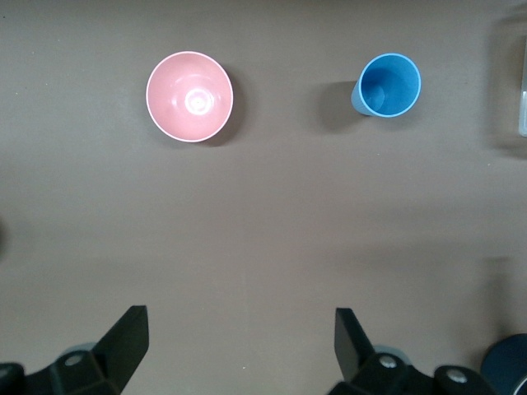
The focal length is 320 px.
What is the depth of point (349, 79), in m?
0.524
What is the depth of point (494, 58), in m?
0.510
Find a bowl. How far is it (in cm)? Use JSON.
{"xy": [189, 88], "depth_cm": 52.5}
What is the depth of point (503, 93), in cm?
51.8
